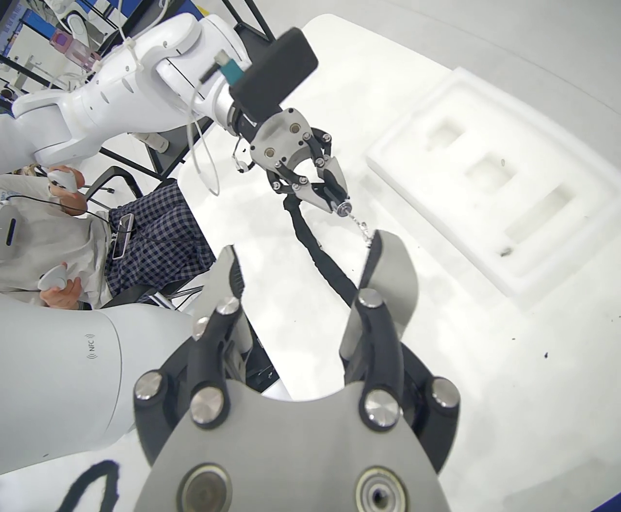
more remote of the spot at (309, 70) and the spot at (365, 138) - The spot at (365, 138).
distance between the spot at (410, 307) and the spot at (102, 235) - 1003 mm.
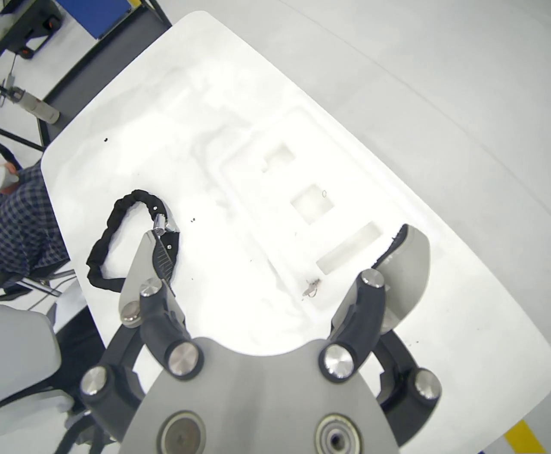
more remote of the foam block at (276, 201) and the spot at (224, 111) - The spot at (224, 111).
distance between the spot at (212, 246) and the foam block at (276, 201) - 141 mm.
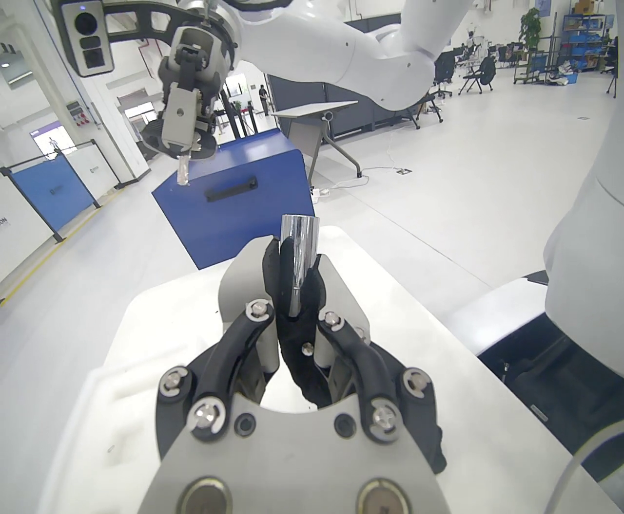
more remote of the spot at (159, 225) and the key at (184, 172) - The spot at (159, 225).
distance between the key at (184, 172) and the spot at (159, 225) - 3041 mm.
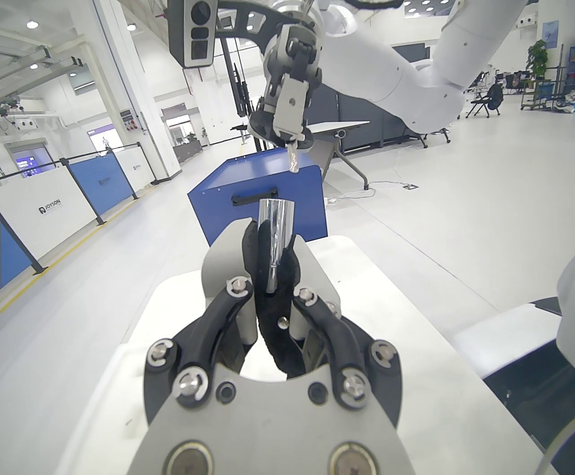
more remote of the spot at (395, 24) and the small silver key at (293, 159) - The spot at (395, 24).
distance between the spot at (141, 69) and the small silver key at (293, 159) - 6596 mm.
